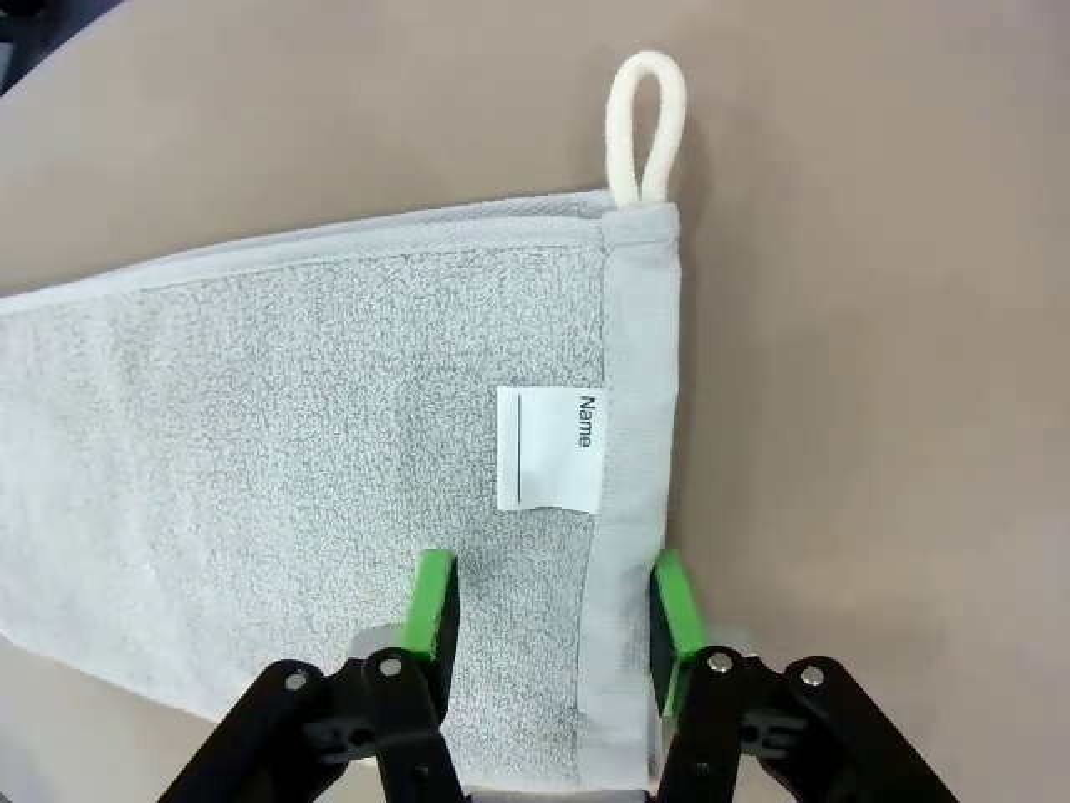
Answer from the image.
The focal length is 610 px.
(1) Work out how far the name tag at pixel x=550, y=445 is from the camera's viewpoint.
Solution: about 14.7 centimeters
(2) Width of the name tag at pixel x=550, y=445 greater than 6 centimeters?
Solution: nope
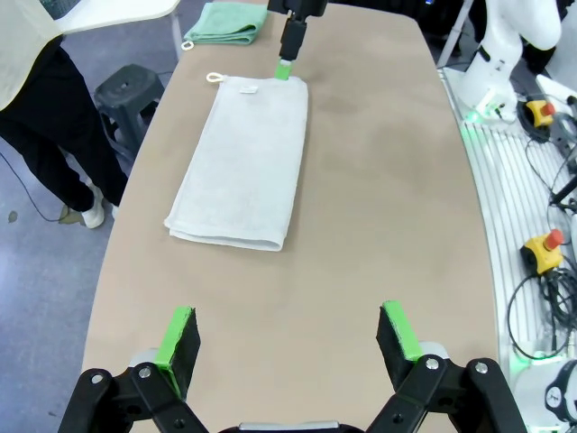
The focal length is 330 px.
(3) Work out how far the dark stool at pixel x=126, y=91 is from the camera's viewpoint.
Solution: about 124.3 centimeters
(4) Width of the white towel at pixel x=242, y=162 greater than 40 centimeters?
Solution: nope
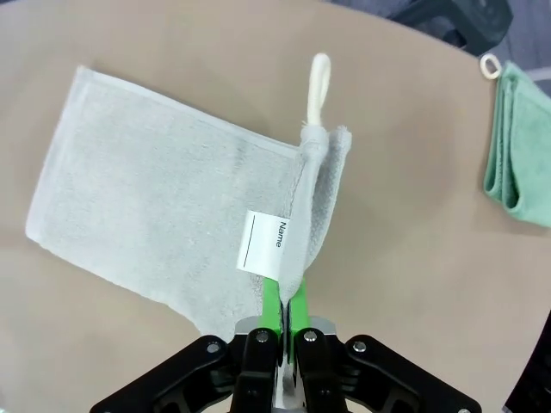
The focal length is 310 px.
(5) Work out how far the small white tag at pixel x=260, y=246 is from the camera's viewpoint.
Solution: about 14.0 centimeters
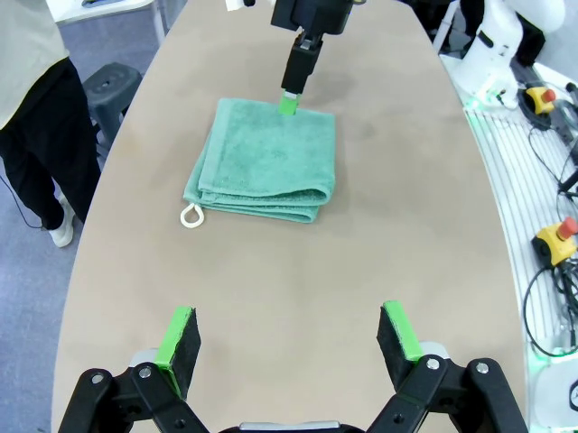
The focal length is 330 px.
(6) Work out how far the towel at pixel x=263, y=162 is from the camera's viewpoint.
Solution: about 43.3 centimeters
